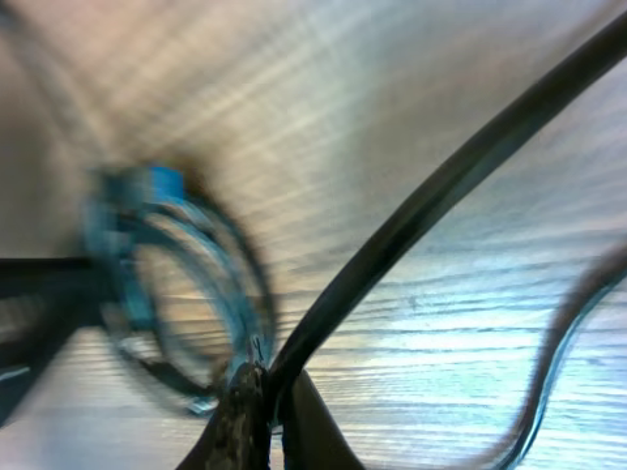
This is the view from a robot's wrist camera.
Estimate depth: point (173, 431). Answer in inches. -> Close to 10.1 inches.
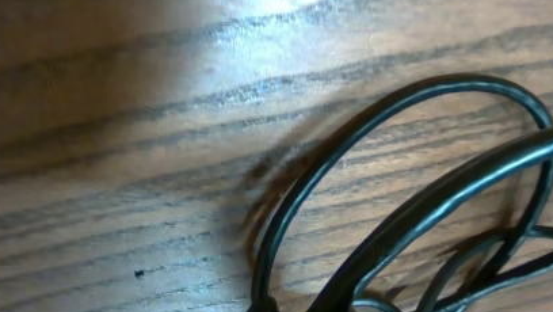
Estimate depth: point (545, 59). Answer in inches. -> Close to 4.9 inches.
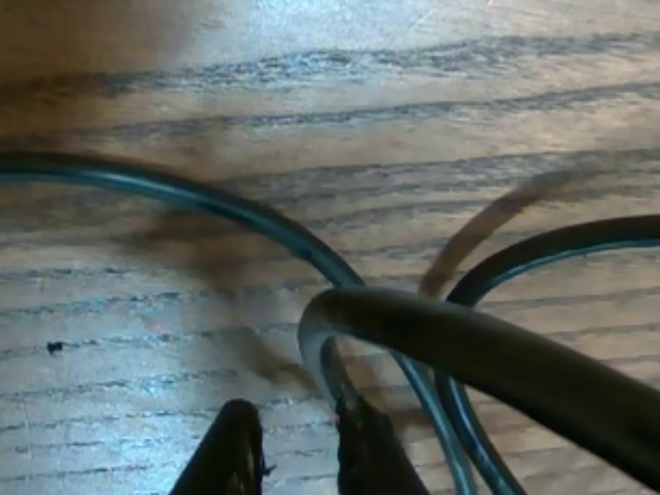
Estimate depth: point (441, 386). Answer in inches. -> Close to 5.0 inches.
